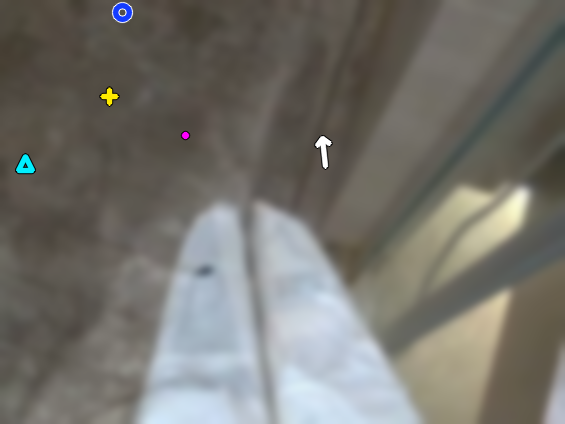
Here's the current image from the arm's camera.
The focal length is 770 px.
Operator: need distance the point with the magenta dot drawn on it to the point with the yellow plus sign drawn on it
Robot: 11.5 centimetres
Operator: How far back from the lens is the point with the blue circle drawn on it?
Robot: 104.9 centimetres
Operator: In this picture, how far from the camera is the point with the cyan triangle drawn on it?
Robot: 95.6 centimetres
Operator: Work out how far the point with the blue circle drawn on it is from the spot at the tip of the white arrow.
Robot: 32.3 centimetres
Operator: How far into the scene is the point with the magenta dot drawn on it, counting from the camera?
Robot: 100.4 centimetres
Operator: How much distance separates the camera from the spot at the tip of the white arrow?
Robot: 103.1 centimetres
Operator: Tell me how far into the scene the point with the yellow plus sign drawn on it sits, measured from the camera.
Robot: 100.6 centimetres
